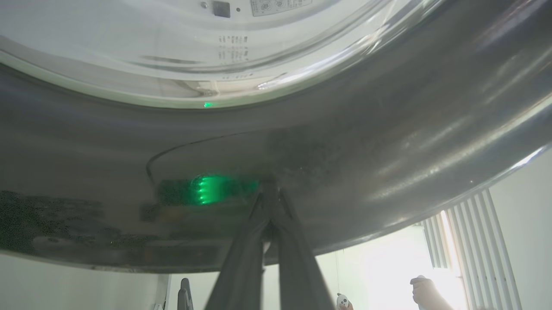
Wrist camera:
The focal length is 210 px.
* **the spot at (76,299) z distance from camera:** 54.2 cm
